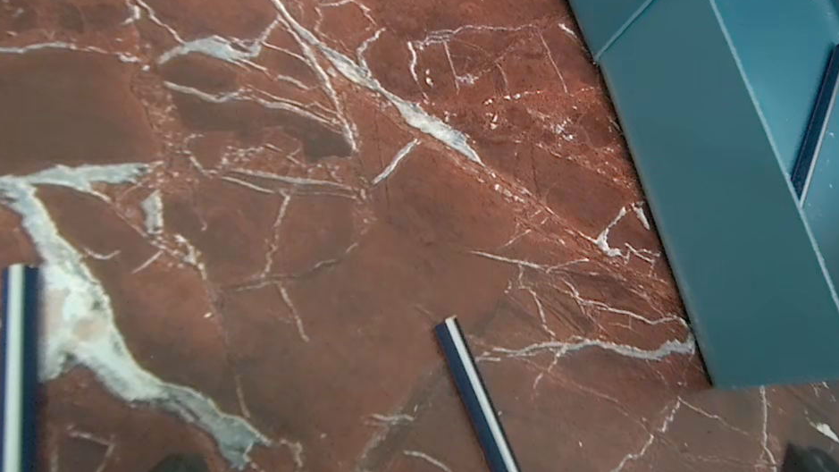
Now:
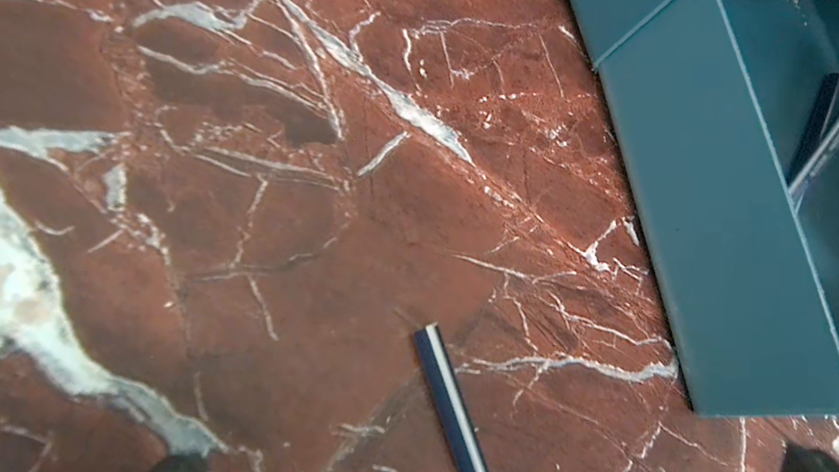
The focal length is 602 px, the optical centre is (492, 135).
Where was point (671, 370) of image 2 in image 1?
[688, 346]
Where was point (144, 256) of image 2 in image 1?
[183, 272]
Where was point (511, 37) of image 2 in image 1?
[512, 39]
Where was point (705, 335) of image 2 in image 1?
[717, 311]
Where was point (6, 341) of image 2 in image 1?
[68, 356]
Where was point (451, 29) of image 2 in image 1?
[454, 37]
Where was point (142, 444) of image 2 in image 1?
[193, 442]
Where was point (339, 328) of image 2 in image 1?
[364, 326]
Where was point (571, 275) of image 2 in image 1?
[584, 262]
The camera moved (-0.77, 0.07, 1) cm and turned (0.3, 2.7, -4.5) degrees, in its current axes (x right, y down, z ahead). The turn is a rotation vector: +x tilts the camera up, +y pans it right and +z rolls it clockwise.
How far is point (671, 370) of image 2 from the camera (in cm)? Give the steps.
Same point in image 1: (688, 346)
Lens distortion: small, but non-square pixels can throw off triangulation
Depth ≈ 20.7 cm
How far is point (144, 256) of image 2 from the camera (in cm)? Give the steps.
Same point in image 1: (183, 272)
Lens distortion: small
Corrected for the turn = (183, 272) rotated by (-0.3, -2.7, 4.5) degrees = (136, 252)
Shift in x = 136 − 144 = -8 px, too small to triangulate
Depth ≈ 14.3 cm
